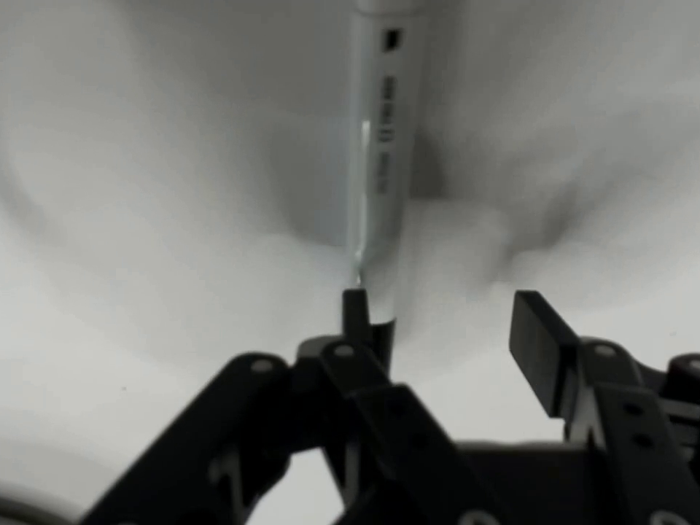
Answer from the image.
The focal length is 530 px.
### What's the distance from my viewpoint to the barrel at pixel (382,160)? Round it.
I'd say 0.15 metres.

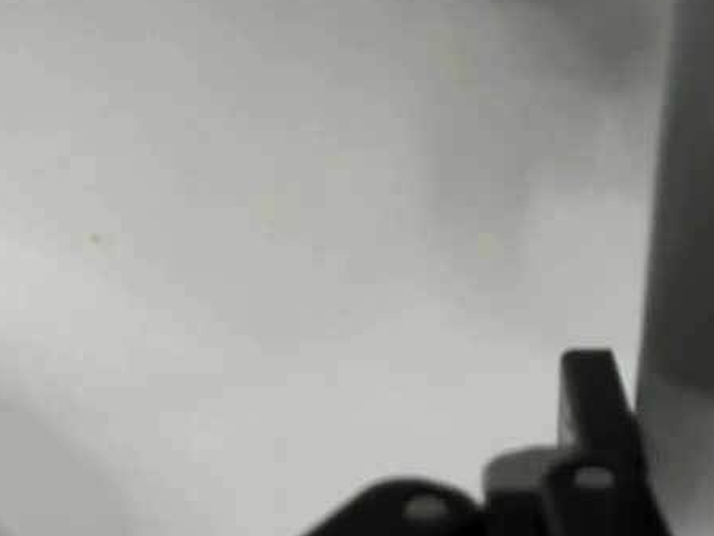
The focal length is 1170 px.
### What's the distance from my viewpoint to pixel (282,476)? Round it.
I'd say 0.32 metres.

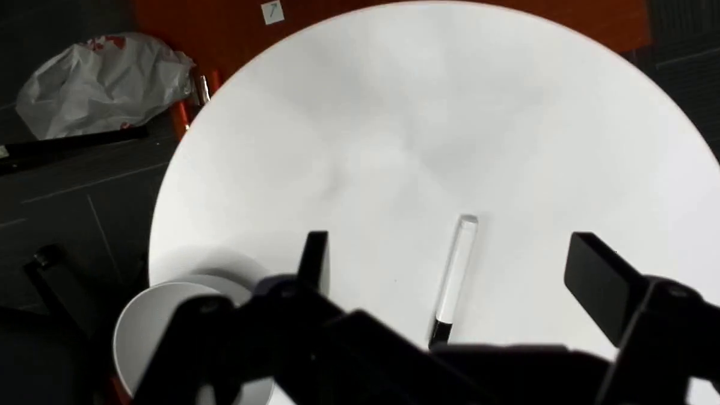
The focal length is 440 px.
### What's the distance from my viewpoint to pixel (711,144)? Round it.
I'd say 1.03 metres.

